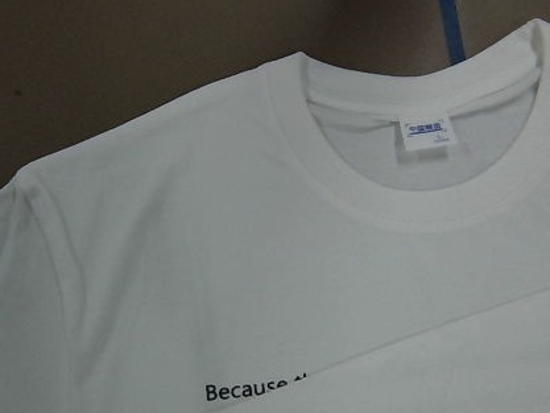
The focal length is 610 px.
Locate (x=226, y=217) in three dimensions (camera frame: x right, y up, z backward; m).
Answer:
(-0.029, -0.006, -0.359)

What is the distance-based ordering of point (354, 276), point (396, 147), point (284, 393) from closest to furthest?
point (284, 393) < point (354, 276) < point (396, 147)

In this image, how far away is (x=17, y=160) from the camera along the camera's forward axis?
36.7 cm

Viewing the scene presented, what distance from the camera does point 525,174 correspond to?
371 mm

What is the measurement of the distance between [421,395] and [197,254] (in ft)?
0.486

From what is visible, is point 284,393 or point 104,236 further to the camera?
point 104,236

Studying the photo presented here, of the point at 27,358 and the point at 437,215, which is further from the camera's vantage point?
the point at 437,215

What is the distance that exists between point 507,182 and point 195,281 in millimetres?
193

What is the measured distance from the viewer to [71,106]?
378 mm

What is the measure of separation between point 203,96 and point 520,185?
198mm

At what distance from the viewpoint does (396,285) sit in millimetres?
350

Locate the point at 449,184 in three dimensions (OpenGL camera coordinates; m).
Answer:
(0.104, 0.013, -0.369)

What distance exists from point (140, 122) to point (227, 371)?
159mm

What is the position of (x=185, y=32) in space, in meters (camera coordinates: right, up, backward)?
(-0.057, 0.111, -0.395)

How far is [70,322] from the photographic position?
0.338m

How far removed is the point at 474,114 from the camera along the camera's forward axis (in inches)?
15.03

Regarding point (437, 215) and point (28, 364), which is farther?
point (437, 215)

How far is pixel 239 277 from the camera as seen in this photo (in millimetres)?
348

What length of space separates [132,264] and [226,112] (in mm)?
109

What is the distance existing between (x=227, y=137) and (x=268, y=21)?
84mm

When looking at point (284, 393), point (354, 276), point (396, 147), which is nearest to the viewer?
point (284, 393)

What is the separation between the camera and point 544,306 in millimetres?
348

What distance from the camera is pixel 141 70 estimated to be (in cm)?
38.6
